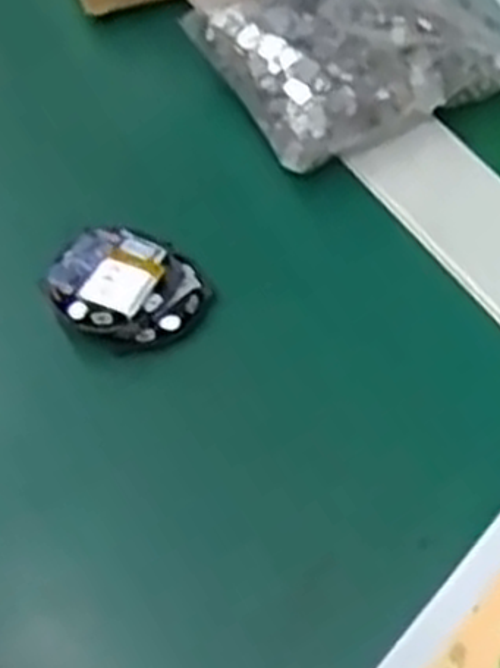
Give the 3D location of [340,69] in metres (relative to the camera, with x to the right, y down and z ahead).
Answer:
(0.032, -0.094, 0.425)

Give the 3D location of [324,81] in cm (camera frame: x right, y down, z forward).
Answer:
(2.7, -9.0, 42.4)

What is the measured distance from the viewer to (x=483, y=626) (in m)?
0.319

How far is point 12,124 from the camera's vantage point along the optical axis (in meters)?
0.718

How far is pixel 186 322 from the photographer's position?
394 mm

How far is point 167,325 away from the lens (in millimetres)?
390

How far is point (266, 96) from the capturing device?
1.411 feet

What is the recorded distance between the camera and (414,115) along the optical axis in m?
0.437

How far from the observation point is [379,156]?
0.440 meters

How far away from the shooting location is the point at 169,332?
0.389m

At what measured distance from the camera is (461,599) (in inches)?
12.73
